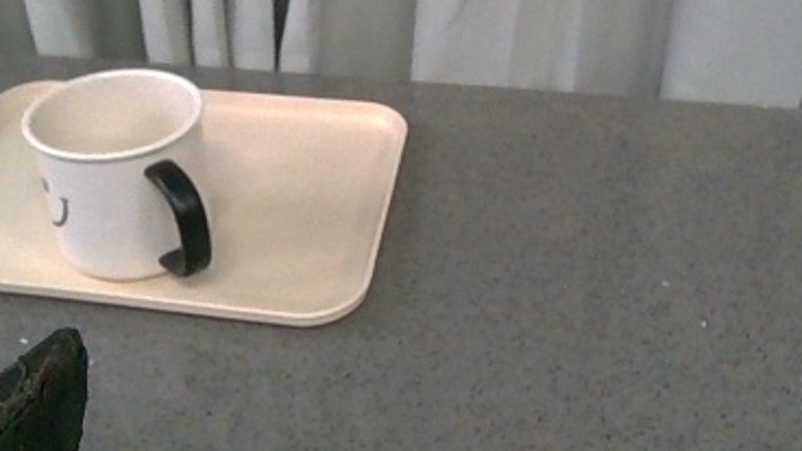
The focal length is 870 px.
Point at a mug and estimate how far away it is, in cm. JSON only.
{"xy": [116, 133], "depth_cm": 50.9}
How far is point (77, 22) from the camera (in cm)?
70.8
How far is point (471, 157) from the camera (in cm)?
59.2
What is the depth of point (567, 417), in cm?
40.0
